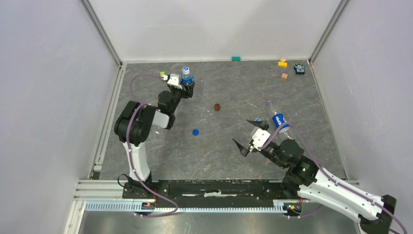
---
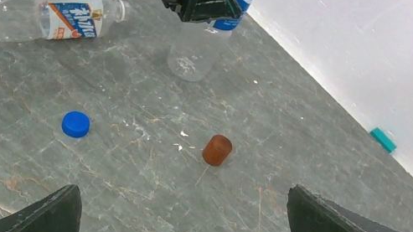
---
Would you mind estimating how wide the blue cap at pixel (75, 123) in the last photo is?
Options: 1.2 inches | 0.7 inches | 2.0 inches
1.2 inches

